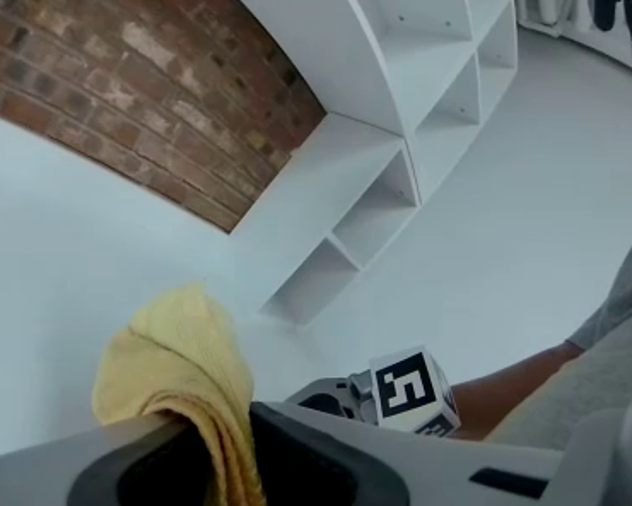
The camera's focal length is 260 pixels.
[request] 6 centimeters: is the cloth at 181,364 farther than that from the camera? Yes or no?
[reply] yes
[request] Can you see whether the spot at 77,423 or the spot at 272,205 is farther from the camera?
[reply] the spot at 272,205
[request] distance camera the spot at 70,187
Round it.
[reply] 33 centimeters
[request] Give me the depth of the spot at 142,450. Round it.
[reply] 5 centimeters
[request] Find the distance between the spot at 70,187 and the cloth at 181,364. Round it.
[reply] 49 centimeters
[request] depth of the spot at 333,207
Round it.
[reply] 56 centimeters
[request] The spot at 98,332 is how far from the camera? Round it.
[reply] 19 centimeters
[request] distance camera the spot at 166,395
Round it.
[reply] 8 centimeters
